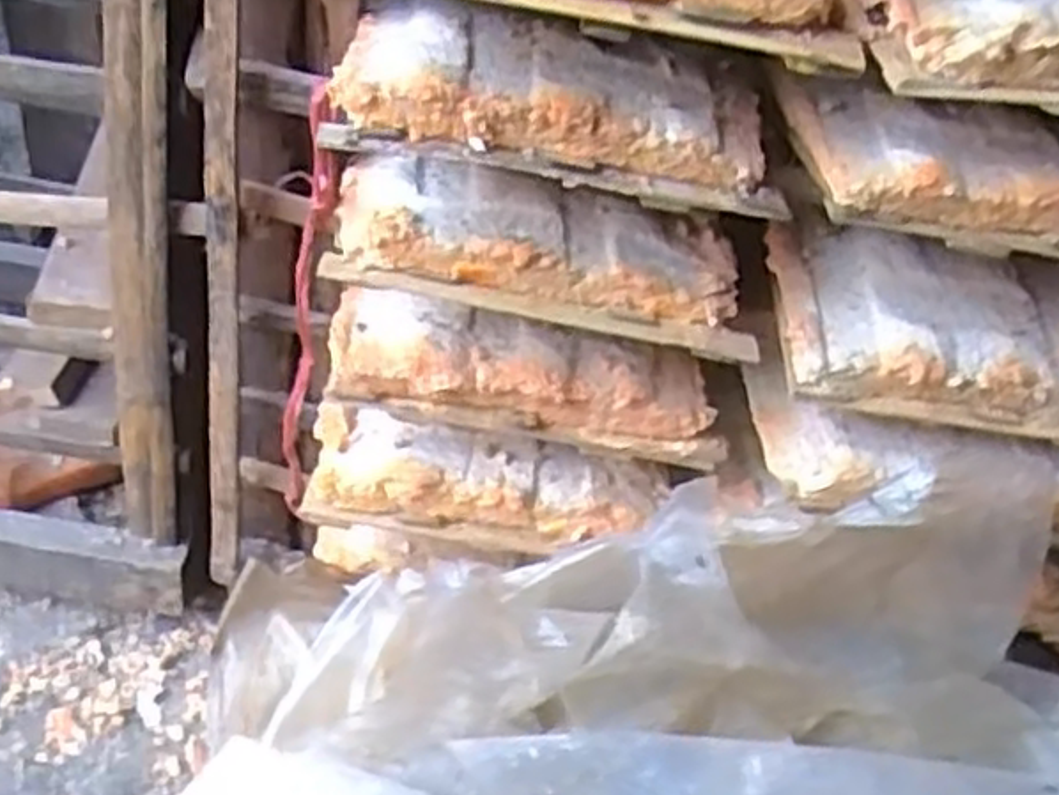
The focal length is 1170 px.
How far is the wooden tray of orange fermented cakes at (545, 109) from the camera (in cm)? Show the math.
Endpoints: (333, 68), (764, 147)
Physical size ≈ 22.5 cm
Apparent size = √((764 − 333)² + (147 − 68)²) = 438 px
Distance = focal length × physical size / apparent size = 1170 × 22.5 / 438 = 60.1 cm
